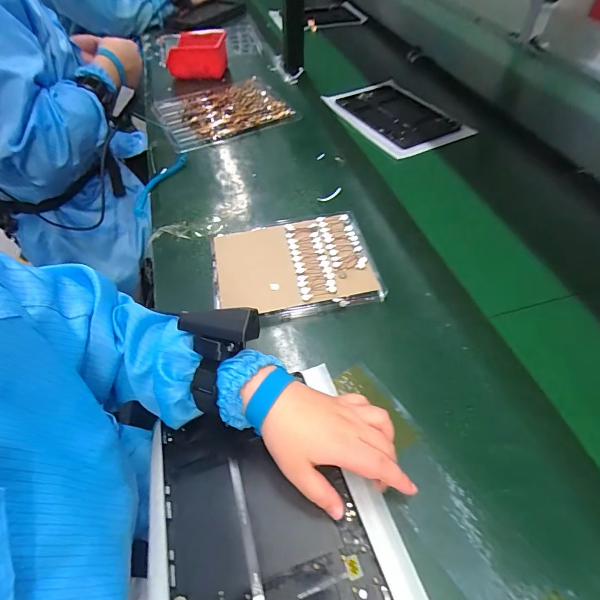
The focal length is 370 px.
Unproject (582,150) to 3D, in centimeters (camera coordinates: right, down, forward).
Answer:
(64.5, -34.0, 84.3)

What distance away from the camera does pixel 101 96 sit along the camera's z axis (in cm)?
65.8

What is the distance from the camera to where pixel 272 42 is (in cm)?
125.7

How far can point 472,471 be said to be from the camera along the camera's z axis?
344 millimetres

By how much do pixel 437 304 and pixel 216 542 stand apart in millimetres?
349

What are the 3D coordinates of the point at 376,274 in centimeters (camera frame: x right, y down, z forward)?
(10.5, -3.5, 50.6)

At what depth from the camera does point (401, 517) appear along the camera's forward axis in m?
0.328

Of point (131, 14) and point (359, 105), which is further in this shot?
point (131, 14)

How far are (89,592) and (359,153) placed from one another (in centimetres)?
71.5

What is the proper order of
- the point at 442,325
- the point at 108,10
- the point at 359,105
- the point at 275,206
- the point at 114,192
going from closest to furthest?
the point at 442,325
the point at 275,206
the point at 114,192
the point at 359,105
the point at 108,10

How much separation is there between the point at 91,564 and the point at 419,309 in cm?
39.5

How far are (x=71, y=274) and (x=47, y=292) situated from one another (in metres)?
0.055

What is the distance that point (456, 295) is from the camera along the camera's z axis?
0.472m

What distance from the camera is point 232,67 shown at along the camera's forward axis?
1158mm

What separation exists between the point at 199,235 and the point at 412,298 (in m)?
0.332

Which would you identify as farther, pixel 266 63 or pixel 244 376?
pixel 266 63

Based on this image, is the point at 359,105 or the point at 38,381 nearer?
the point at 38,381

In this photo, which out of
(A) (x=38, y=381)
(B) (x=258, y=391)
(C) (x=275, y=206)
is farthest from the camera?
(C) (x=275, y=206)

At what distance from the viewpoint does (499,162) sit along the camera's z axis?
69.7 cm

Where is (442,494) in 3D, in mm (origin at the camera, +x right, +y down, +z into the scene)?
(130, 177, 337)

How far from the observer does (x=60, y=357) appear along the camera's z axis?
0.923 feet

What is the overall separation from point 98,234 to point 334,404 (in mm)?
664

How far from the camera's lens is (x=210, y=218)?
599 millimetres
